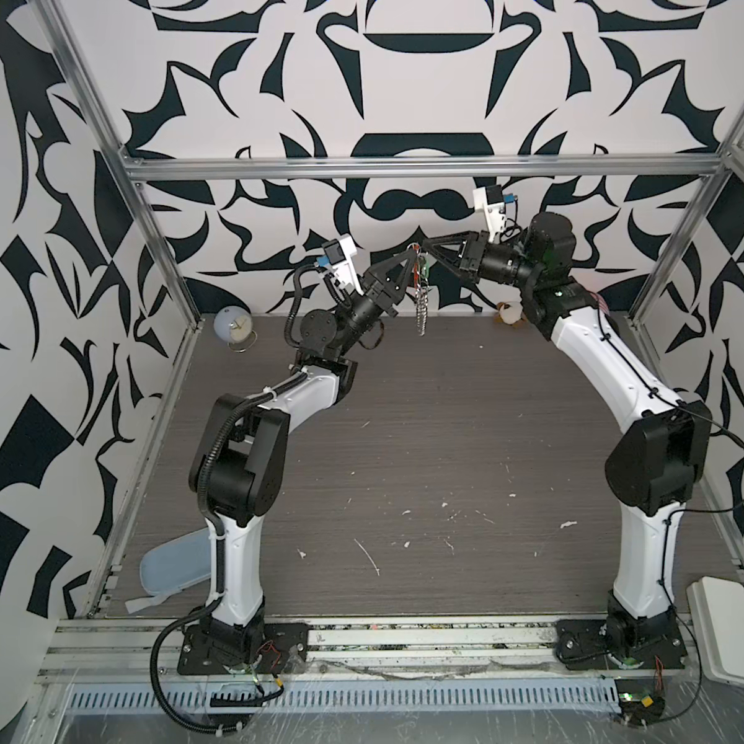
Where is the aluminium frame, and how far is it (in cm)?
(699, 160), 96.8 cm
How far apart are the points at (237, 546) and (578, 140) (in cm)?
94.8
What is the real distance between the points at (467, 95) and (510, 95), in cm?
7.9
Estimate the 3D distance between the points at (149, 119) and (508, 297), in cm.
89.3
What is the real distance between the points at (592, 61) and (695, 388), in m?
0.71
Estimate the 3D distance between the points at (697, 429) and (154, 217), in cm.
109.7
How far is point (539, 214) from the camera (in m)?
0.66
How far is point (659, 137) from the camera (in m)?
0.94
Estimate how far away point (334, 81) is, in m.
0.85
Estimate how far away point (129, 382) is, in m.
1.01
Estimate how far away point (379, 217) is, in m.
1.07
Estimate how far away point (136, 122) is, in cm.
90.2
